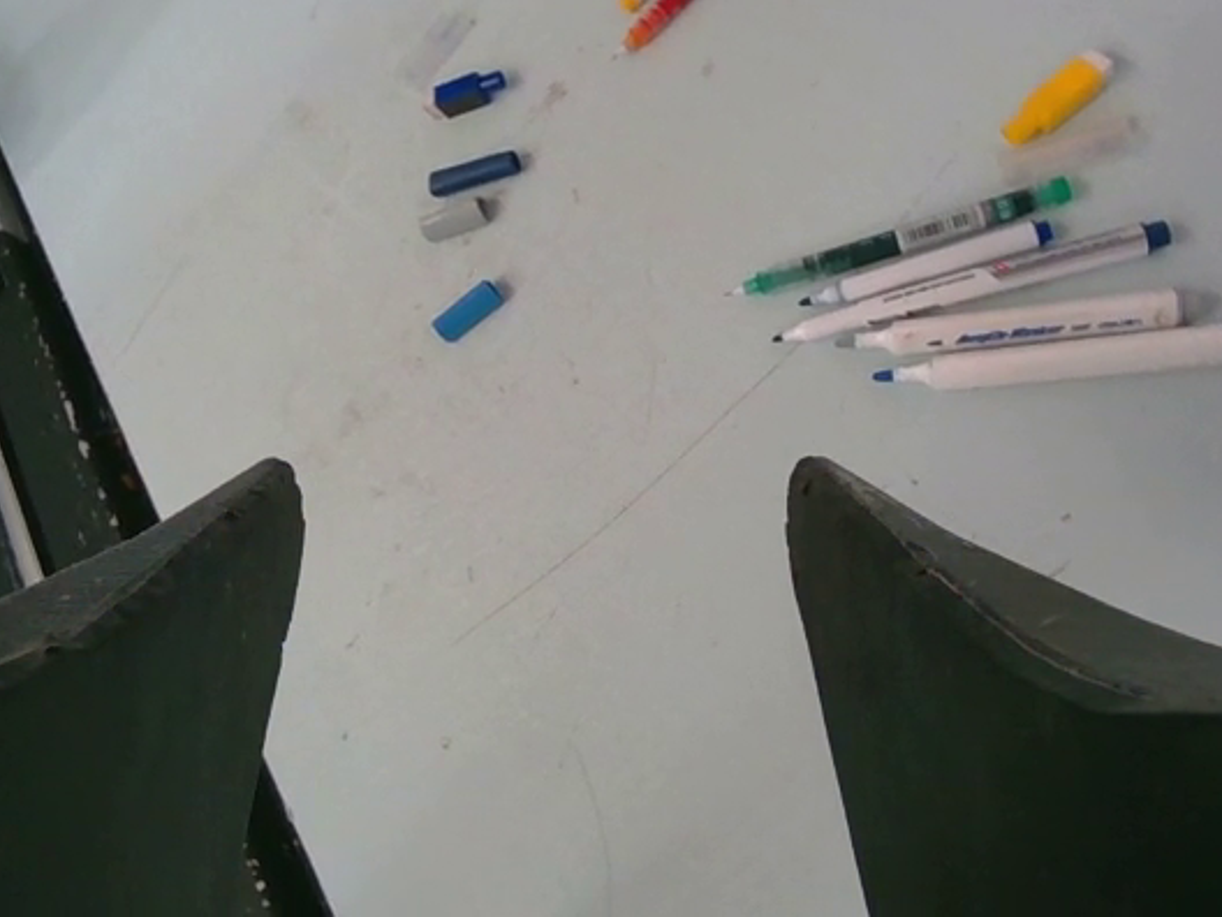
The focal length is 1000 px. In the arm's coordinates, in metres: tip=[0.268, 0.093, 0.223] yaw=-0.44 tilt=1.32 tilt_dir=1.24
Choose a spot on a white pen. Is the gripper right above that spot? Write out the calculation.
White pen: pixel (1139, 239)
Where the gripper would land: (799, 653)
Offset right in the image ≈ 0.127 m
Offset up in the image ≈ 0.123 m
Image right, in the arm's axes = (cos(yaw), sin(yaw)) = (cos(-0.44), sin(-0.44)) = (0.905, -0.426)
Image up, in the arm's axes = (-sin(yaw), cos(yaw)) = (0.426, 0.905)
Move = offset right × image right + offset up × image up = 0.127 × (0.905, -0.426) + 0.123 × (0.426, 0.905) = (0.167, 0.057) m
New position = tip + move = (0.268, 0.093) + (0.167, 0.057) = (0.435, 0.150) m
Distance to move = √(0.167² + 0.057²) = 0.176 m
Lined up (within 0.02 m)? 0.176 ≥ 0.02, so no
